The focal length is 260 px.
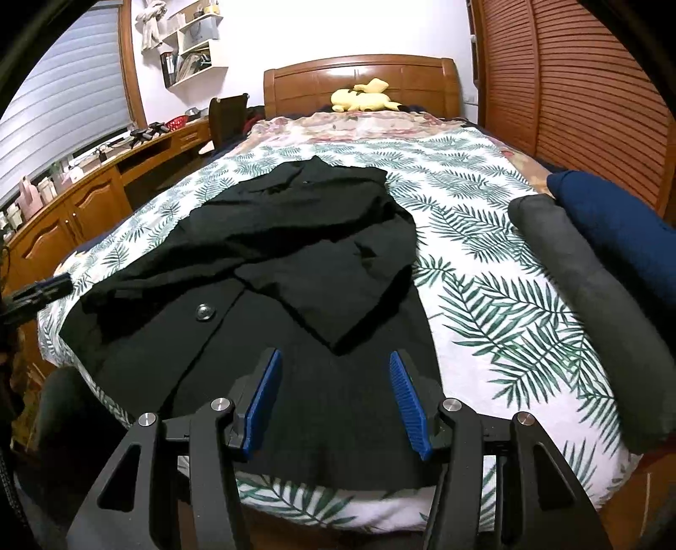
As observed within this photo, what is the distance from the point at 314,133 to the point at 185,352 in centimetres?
127.0

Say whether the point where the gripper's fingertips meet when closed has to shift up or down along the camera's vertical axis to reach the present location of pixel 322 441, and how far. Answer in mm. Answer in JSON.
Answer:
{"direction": "down", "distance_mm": 46}

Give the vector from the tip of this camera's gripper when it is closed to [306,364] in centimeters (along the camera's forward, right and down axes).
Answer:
(3.2, -2.2, 1.2)

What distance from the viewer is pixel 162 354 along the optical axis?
175 mm

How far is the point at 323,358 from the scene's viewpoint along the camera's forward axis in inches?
6.45

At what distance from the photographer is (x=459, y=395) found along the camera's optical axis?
0.134m

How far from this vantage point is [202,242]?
0.839 feet

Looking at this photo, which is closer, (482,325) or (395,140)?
(482,325)

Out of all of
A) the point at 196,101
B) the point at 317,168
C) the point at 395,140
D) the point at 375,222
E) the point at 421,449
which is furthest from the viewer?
the point at 196,101

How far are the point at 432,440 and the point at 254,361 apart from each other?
13.4 centimetres

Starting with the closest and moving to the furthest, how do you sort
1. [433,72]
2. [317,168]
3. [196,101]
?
[317,168]
[433,72]
[196,101]

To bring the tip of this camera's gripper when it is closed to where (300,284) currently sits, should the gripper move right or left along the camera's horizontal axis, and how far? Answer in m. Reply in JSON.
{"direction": "left", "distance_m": 0.031}

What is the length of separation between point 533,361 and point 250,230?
0.289m

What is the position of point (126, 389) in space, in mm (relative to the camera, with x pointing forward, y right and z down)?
(148, -174, 82)

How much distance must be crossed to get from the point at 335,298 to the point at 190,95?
252.0 cm

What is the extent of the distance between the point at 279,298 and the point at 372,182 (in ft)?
0.782

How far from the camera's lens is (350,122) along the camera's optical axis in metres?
1.254

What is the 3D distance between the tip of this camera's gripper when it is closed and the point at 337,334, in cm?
3.6

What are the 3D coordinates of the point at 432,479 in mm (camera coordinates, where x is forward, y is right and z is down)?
(98, 46, 94)

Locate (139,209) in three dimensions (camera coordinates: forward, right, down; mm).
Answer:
(596, -606, -238)

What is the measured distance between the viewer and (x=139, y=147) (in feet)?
3.397

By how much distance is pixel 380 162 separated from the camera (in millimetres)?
554

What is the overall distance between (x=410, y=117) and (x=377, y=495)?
5.243 ft

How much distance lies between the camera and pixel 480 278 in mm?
218

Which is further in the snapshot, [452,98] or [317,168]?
[452,98]

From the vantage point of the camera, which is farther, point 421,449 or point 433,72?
point 433,72

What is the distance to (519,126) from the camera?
2.560 ft
